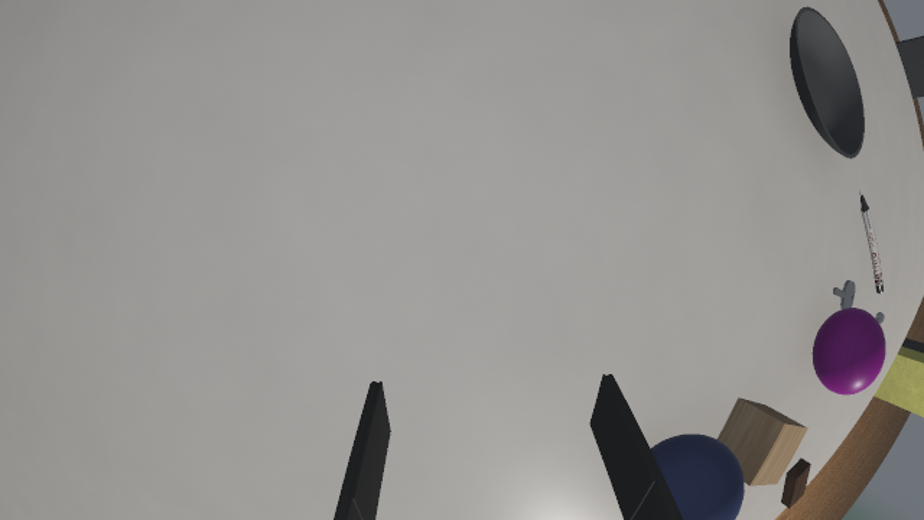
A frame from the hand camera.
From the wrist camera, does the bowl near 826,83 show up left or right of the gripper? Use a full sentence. From the hand's current position, the bowl is to the right.
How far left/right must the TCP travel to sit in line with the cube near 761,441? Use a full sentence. Seen from the wrist camera, the cube near 761,441 is offset from the fingertips by 16.7 cm to the right.
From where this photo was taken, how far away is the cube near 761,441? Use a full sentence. The cube near 761,441 lies at roughly 15.2 cm from the camera.
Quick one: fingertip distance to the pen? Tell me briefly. Straight-line range from the fingertips to the pen: 38.0 cm.
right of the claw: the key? Yes.
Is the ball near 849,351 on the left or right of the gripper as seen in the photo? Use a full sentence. Measured against the claw, the ball near 849,351 lies right.
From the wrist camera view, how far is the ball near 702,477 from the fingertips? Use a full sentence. Distance from the claw tips to the ball near 702,477 is estimated at 11.2 cm.
